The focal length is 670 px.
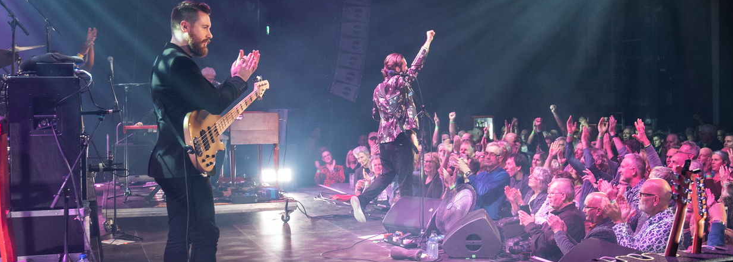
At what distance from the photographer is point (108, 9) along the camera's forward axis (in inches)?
479

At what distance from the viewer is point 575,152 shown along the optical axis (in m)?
7.58

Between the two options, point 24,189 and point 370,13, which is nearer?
point 24,189

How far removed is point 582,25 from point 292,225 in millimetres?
8329

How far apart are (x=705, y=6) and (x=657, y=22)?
82cm

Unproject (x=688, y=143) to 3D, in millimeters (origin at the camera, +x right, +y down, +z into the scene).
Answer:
(3042, 116, 6235)

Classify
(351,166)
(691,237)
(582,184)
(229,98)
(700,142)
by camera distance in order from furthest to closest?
(351,166)
(700,142)
(582,184)
(691,237)
(229,98)

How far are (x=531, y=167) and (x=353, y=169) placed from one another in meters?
4.25

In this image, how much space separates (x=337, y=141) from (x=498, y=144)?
643 centimetres

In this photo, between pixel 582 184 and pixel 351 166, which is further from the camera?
pixel 351 166

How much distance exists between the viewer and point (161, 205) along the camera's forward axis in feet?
28.7

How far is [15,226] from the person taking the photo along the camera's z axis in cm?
382

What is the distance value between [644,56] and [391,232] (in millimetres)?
7974

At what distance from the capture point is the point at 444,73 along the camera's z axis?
12508mm

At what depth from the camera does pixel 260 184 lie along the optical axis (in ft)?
33.8

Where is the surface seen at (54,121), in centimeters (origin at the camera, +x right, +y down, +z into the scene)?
(-186, -5, 402)

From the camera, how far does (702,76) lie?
473 inches

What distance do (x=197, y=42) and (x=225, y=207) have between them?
18.1ft

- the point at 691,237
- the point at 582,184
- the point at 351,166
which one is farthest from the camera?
the point at 351,166

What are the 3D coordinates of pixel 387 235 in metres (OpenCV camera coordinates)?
(0.21, 1.02, 6.44)

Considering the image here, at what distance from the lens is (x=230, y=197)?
9175mm

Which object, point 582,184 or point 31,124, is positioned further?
point 582,184

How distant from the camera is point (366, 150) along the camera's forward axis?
400 inches
